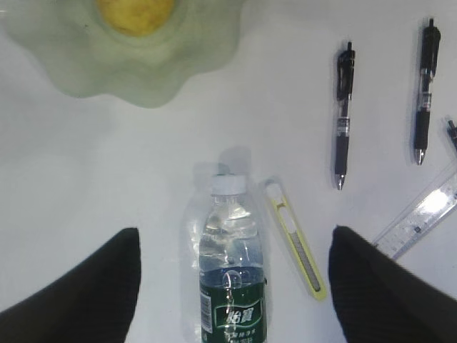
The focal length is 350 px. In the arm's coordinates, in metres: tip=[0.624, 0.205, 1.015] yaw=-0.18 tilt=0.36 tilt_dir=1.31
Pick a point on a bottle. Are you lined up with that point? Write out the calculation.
Bottle: at (232, 279)
Spot straight below the gripper: (225, 192)
Error right in the picture ≈ 0.006 m
Error up in the picture ≈ -0.073 m
Picture right, in the arm's axes = (cos(yaw), sin(yaw)) = (cos(-0.18), sin(-0.18)) = (0.984, -0.179)
Picture up, in the arm's axes = (-sin(yaw), cos(yaw)) = (0.179, 0.984)
Move = error right · picture right + error up · picture up = 0.006 · (0.984, -0.179) + (-0.073) · (0.179, 0.984) = (-0.007, -0.073) m
Target = tip + move = (0.624, 0.205) + (-0.007, -0.073) = (0.617, 0.132) m
Length of the move = √((-0.007)² + (-0.073)²) = 0.073 m
Lined up (within 0.02 m)? 0.073 ≥ 0.02, so no
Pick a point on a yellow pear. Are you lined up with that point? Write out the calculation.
Yellow pear: at (136, 18)
Spot straight below the gripper: (225, 192)
Error right in the picture ≈ -0.078 m
Error up in the picture ≈ 0.148 m
Picture right, in the arm's axes = (cos(yaw), sin(yaw)) = (cos(-0.18), sin(-0.18)) = (0.984, -0.179)
Picture up, in the arm's axes = (-sin(yaw), cos(yaw)) = (0.179, 0.984)
Move = error right · picture right + error up · picture up = -0.078 · (0.984, -0.179) + 0.148 · (0.179, 0.984) = (-0.050, 0.160) m
Target = tip + move = (0.624, 0.205) + (-0.050, 0.160) = (0.574, 0.365) m
Length of the move = √((-0.050)² + 0.160²) = 0.168 m
Lined up (within 0.02 m)? 0.168 ≥ 0.02, so no
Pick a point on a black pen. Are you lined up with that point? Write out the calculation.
Black pen: at (346, 60)
Spot straight below the gripper: (225, 192)
Error right in the picture ≈ 0.118 m
Error up in the picture ≈ 0.127 m
Picture right, in the arm's axes = (cos(yaw), sin(yaw)) = (cos(-0.18), sin(-0.18)) = (0.984, -0.179)
Picture up, in the arm's axes = (-sin(yaw), cos(yaw)) = (0.179, 0.984)
Move = error right · picture right + error up · picture up = 0.118 · (0.984, -0.179) + 0.127 · (0.179, 0.984) = (0.139, 0.104) m
Target = tip + move = (0.624, 0.205) + (0.139, 0.104) = (0.763, 0.309) m
Length of the move = √(0.139² + 0.104²) = 0.174 m
Lined up (within 0.02 m)? 0.174 ≥ 0.02, so no
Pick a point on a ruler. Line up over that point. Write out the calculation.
Ruler: at (398, 239)
Spot straight below the gripper: (225, 192)
Error right in the picture ≈ 0.177 m
Error up in the picture ≈ -0.051 m
Picture right, in the arm's axes = (cos(yaw), sin(yaw)) = (cos(-0.18), sin(-0.18)) = (0.984, -0.179)
Picture up, in the arm's axes = (-sin(yaw), cos(yaw)) = (0.179, 0.984)
Move = error right · picture right + error up · picture up = 0.177 · (0.984, -0.179) + (-0.051) · (0.179, 0.984) = (0.165, -0.082) m
Target = tip + move = (0.624, 0.205) + (0.165, -0.082) = (0.789, 0.123) m
Length of the move = √(0.165² + (-0.082)²) = 0.184 m
Lined up to begin with (within 0.02 m)? 0.184 ≥ 0.02, so no
